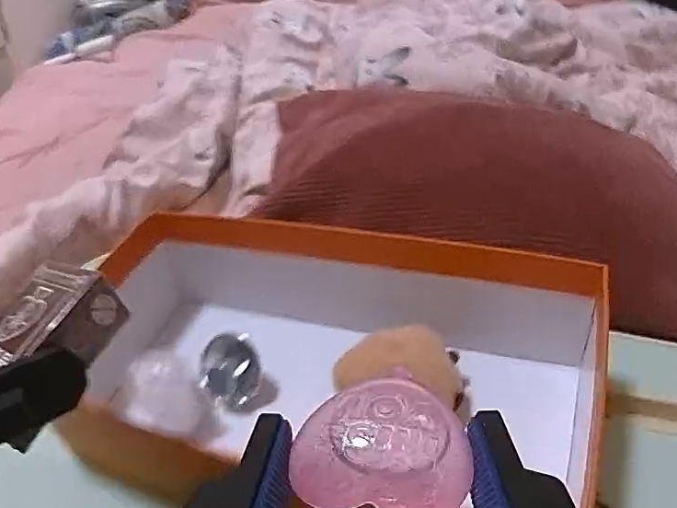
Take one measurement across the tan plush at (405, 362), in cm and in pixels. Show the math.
Real size ~ 5.3 cm
Edges: (346, 351), (460, 373)
Apparent size = sqrt((460 - 346)**2 + (373 - 351)**2) = 116 px
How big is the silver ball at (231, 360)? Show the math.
Real size ~ 3.6 cm
Edges: (227, 407), (234, 334)
Apparent size = sqrt((234 - 227)**2 + (407 - 334)**2) = 73 px
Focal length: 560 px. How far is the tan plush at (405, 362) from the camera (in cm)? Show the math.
Depth = focal length * real size / apparent size = 560 * 5.3 / 116 = 25.6 cm
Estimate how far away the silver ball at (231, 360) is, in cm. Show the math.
Depth = focal length * real size / apparent size = 560 * 3.6 / 73 = 27.6 cm
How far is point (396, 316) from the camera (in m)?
0.28
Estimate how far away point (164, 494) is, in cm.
22.7
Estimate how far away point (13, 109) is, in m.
0.98
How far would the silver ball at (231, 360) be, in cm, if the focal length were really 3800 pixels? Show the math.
Depth = focal length * real size / apparent size = 3800 * 3.6 / 73 = 187.4 cm
